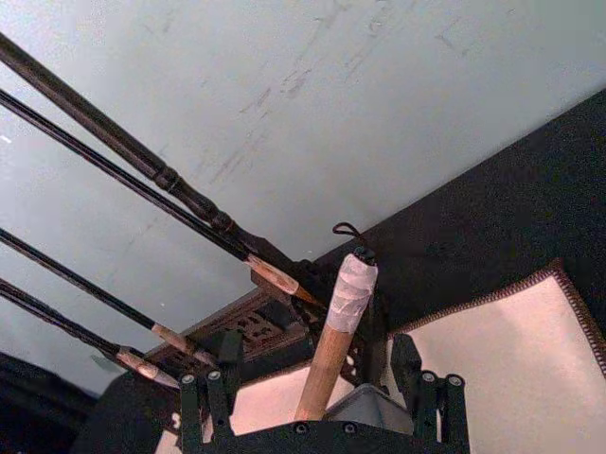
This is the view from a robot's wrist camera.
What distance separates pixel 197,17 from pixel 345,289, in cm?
27.2 centimeters
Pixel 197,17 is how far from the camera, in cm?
30.3 centimeters
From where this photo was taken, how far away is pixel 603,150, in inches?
9.8 inches
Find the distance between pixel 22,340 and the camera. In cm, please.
79.8 centimeters
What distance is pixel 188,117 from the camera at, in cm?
36.8 centimeters
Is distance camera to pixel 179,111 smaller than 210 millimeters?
no
